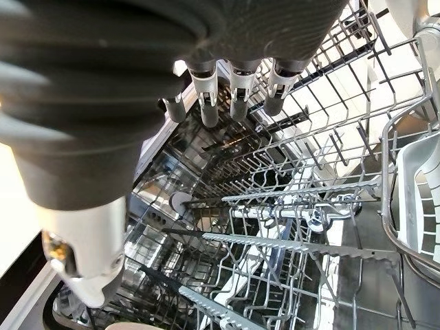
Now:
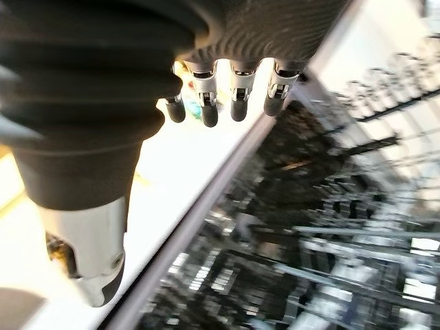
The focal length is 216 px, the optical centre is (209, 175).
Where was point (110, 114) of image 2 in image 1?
on the gripper
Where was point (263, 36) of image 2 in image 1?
on the gripper
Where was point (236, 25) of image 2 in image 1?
on the gripper
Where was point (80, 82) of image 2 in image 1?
on the gripper
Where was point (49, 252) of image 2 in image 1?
on the gripper
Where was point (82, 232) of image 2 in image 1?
on the gripper
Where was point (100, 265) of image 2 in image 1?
on the gripper
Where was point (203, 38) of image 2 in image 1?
on the gripper
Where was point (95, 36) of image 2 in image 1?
on the gripper
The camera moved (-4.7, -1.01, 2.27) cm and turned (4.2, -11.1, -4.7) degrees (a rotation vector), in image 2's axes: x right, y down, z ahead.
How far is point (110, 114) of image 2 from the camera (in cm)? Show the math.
Match in image 1: it moves with the camera, so can't triangulate
Estimated depth: about 5.5 cm
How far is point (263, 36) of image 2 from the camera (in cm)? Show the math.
Match in image 1: it moves with the camera, so can't triangulate
Estimated depth: about 7.5 cm
